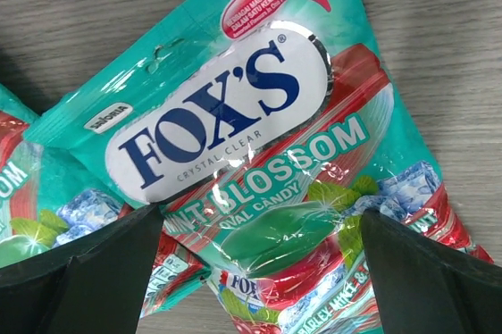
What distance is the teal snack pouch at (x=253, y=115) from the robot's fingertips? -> 52 millimeters
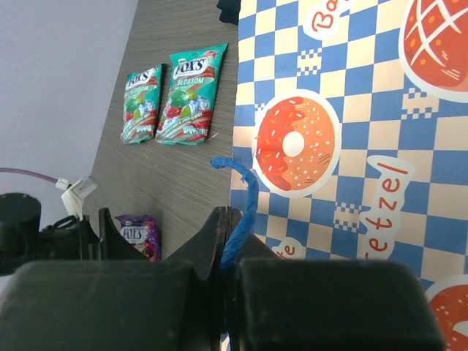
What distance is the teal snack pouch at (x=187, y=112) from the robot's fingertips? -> 346 millimeters
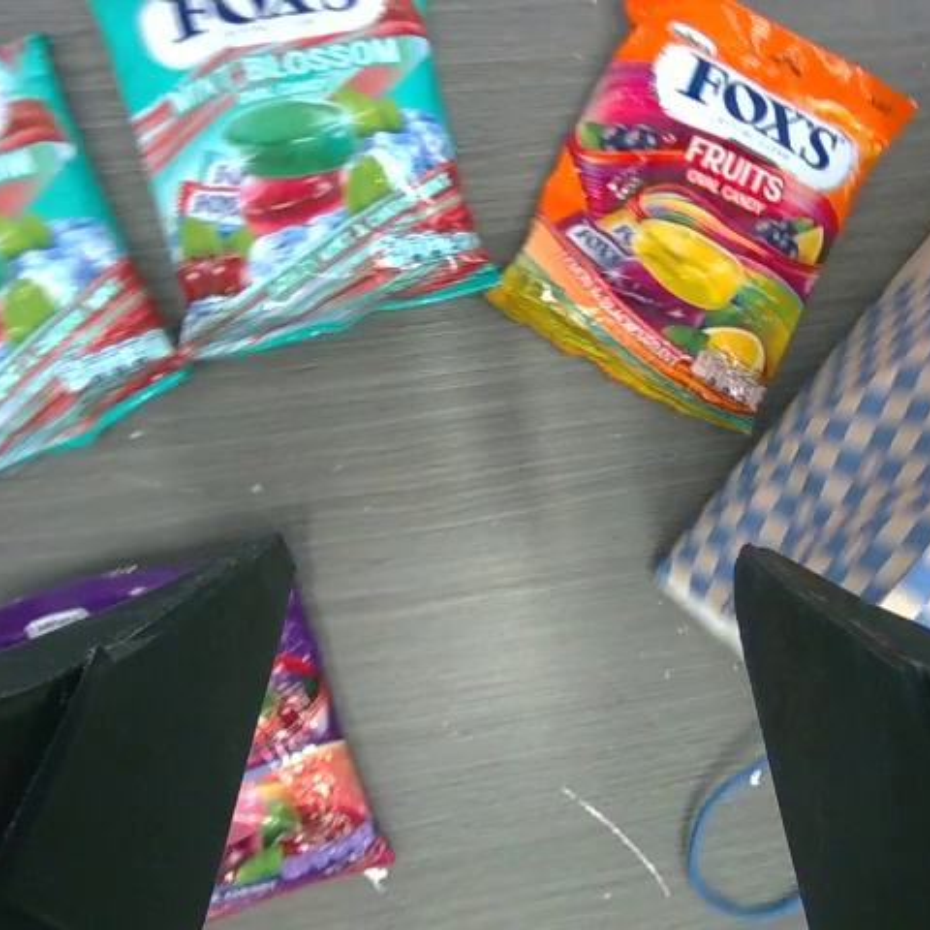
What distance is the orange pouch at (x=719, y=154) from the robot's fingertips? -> 250 millimeters
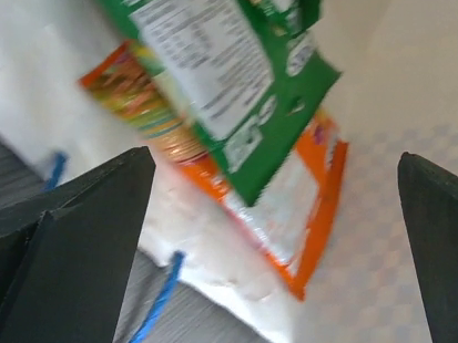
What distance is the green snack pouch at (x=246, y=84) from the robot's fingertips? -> 72 millimeters
